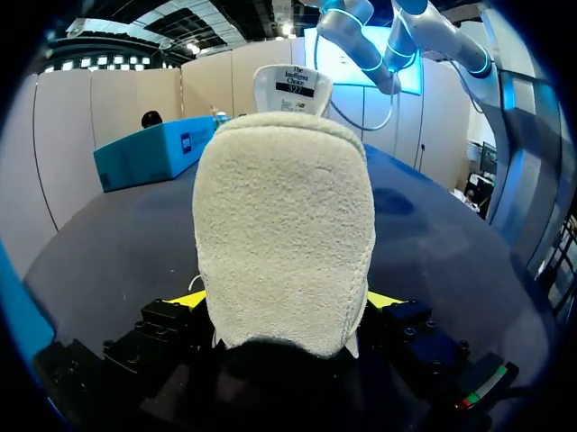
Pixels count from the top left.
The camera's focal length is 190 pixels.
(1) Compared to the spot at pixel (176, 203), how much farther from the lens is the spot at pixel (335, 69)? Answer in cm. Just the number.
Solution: 97.3
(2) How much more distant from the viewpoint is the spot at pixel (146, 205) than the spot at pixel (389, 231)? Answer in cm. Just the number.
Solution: 7.9
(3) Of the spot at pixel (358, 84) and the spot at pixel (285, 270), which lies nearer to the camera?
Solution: spot at pixel (285, 270)
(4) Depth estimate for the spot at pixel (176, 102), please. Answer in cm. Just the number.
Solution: 203.8
